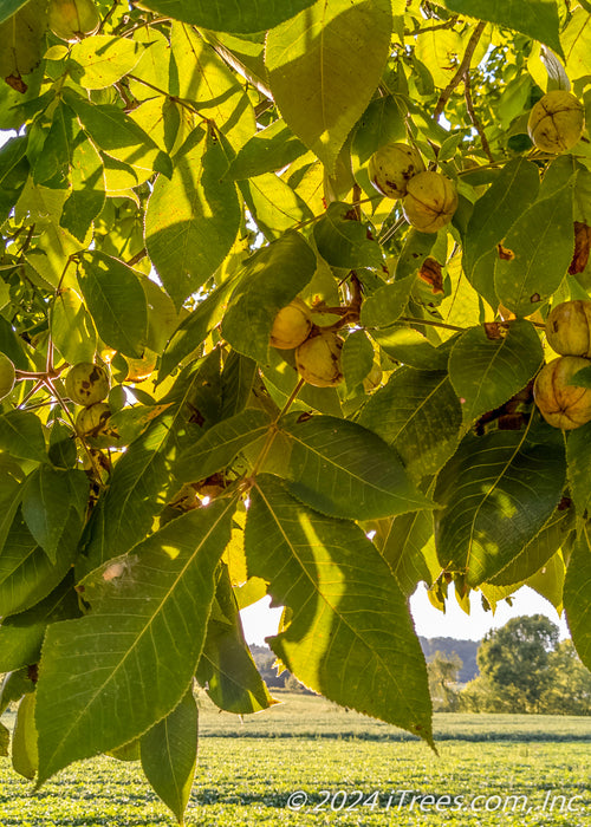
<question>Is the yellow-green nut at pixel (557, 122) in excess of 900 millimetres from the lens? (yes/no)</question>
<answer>No</answer>
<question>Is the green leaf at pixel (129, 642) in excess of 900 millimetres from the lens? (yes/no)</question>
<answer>No</answer>
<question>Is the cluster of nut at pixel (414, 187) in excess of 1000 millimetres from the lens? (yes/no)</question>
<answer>No</answer>
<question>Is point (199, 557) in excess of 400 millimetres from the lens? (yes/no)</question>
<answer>Yes</answer>
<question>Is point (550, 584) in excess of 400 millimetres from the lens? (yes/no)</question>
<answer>Yes</answer>
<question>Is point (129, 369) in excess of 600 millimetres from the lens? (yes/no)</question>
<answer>Yes</answer>
